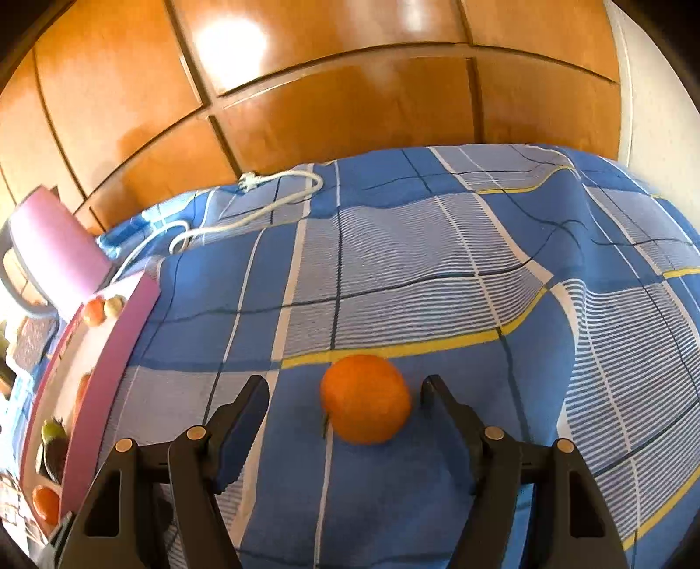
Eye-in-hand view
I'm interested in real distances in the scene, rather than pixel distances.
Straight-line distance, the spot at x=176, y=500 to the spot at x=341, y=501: 7 centimetres.
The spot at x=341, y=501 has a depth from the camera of 9 centimetres.
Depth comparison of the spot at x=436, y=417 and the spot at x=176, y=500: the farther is the spot at x=436, y=417.
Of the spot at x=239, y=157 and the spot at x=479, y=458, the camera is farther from the spot at x=239, y=157.
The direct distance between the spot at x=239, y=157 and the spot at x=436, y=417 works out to 43 centimetres.
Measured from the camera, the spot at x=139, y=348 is 19 centimetres away.
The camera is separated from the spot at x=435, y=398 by 9 centimetres.
